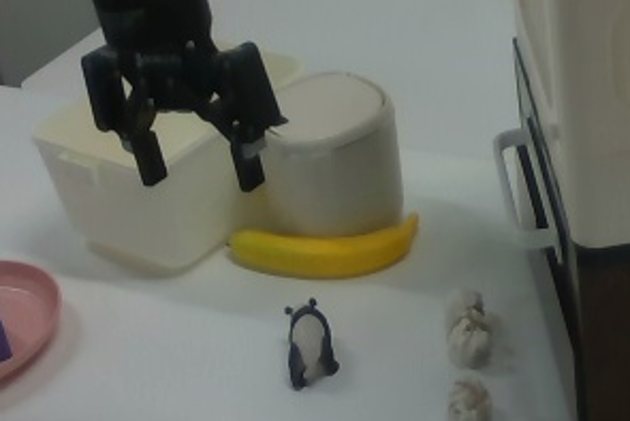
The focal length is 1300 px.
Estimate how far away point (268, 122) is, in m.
0.884
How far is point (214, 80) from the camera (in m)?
0.897
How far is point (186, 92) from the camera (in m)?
0.885
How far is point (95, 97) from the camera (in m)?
0.938
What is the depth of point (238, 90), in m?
0.868
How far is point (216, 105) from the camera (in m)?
0.889
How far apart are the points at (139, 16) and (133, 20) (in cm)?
0.6
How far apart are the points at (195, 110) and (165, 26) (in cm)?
6.3
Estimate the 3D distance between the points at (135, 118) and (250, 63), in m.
0.106
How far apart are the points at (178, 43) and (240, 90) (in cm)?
5.4
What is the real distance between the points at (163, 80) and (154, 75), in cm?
1.7
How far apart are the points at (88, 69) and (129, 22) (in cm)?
8.9
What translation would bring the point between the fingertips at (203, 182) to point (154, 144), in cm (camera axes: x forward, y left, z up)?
1.6, 3.9, 2.9
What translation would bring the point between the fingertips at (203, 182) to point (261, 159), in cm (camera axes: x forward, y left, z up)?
-3.4, -4.6, 1.6
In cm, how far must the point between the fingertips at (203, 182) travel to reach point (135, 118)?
6.7
